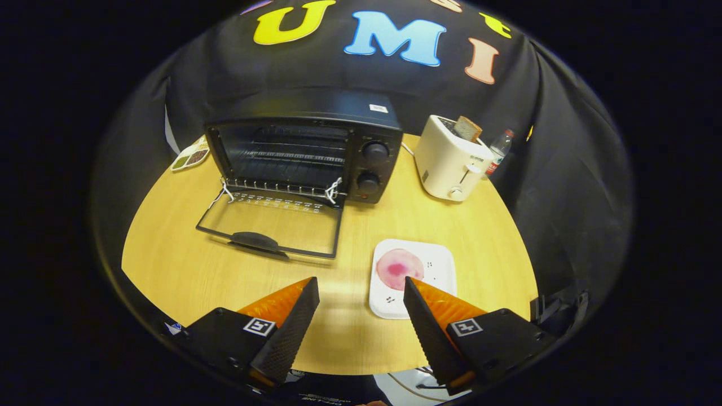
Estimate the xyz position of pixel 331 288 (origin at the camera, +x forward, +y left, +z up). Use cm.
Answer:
(23.5, 5.1, -13.8)

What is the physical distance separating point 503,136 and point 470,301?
0.540m

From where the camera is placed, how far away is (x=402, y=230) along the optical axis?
34.2 centimetres

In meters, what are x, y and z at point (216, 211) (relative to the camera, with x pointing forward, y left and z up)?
(0.297, 0.328, -0.013)

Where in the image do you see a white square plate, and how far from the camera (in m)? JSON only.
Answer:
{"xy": [437, 265], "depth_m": 0.289}

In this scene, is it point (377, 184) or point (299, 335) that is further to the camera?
point (377, 184)

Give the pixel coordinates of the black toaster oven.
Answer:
(307,151)

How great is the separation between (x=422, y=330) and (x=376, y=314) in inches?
6.31

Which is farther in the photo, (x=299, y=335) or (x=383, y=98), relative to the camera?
(x=383, y=98)

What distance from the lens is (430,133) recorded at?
0.423 meters

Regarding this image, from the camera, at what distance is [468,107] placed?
1.873 feet

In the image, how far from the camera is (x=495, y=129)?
641mm

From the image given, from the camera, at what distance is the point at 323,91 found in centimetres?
31.1

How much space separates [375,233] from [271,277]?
0.659ft

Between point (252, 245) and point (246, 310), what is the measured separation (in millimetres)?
199

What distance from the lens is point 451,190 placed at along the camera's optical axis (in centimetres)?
39.0

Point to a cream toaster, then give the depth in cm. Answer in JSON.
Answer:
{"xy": [449, 160], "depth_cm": 34.2}

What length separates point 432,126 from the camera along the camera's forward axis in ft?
1.319

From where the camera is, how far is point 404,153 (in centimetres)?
56.5

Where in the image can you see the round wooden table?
(169, 265)
